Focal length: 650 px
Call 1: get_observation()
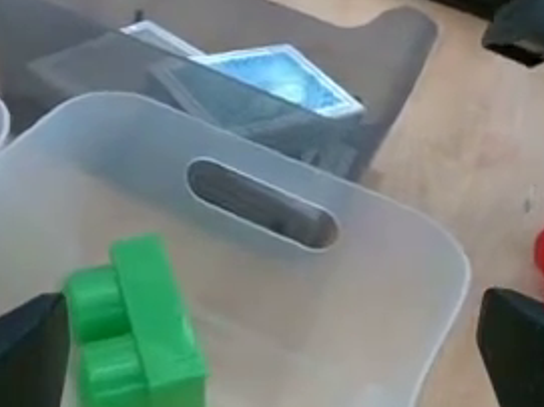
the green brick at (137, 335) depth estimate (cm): 20.4
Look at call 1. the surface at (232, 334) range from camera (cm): 26.1
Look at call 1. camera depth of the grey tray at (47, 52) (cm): 27.0
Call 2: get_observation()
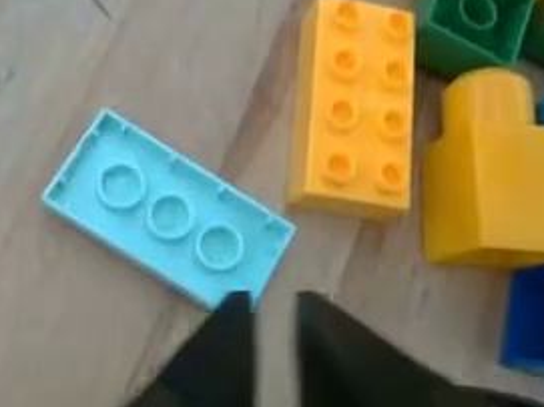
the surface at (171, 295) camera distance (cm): 18.6
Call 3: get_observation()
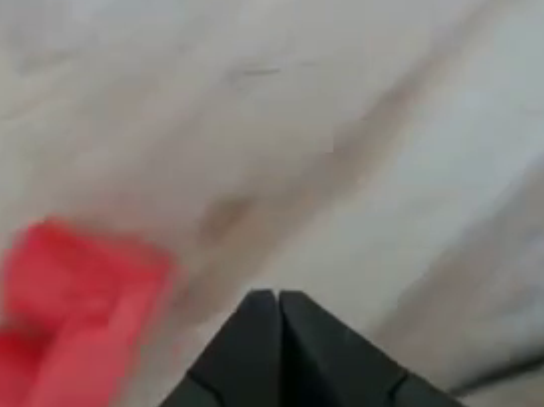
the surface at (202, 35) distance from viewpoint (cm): 17.5
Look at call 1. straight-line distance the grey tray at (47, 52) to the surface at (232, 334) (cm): 14.2
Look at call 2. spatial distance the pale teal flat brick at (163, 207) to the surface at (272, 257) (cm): 3.4
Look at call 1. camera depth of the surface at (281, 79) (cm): 33.2
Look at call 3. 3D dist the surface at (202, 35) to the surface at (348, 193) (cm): 6.1
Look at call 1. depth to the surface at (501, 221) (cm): 36.1
